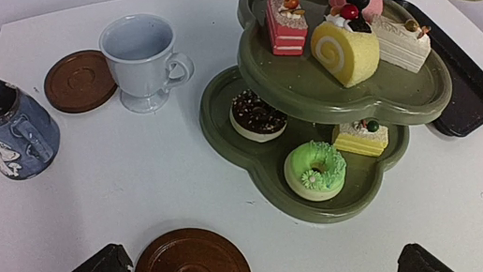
Input: Looking at this image, which object is farther from the gripper's fingertips: the white mug or the white cake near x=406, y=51?
Output: the white mug
Input: Tell me which is farther from the gripper's fingertips, the yellow roll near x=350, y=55 or the blue-grey pot near x=21, y=135.
Output: the blue-grey pot
